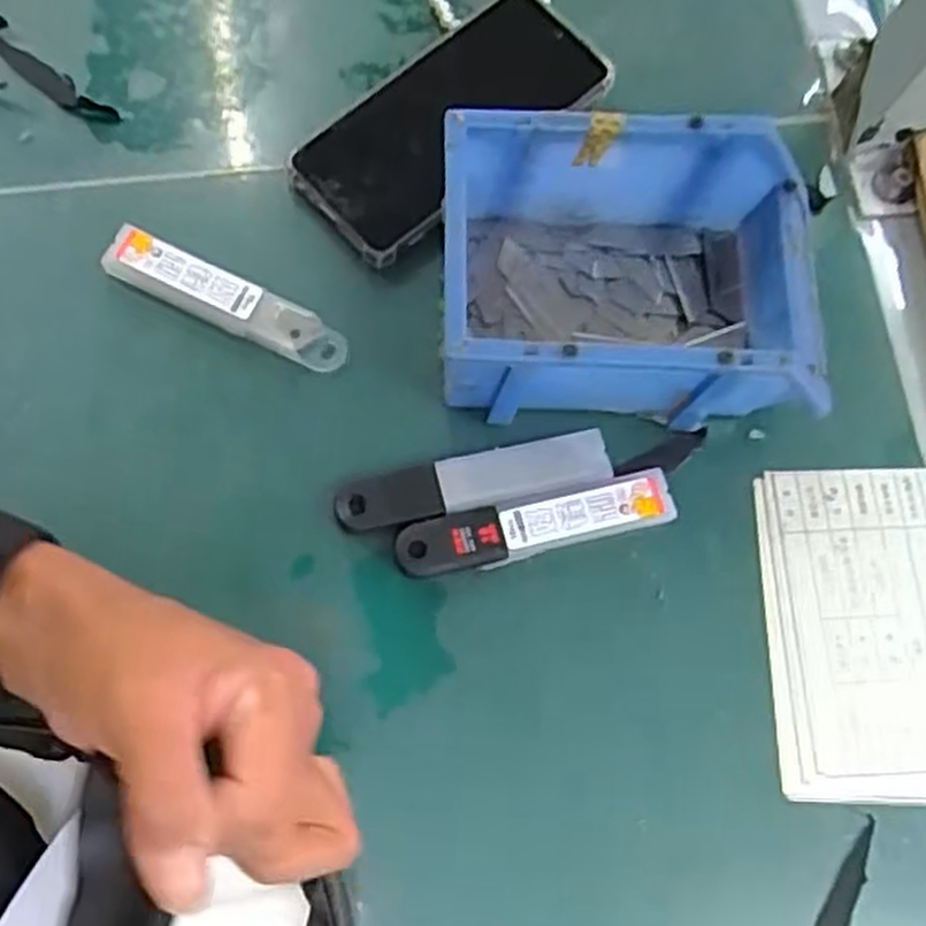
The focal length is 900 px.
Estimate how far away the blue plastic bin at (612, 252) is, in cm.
40.1
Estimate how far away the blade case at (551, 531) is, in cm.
40.9
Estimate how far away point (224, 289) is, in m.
0.43
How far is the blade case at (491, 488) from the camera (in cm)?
41.3
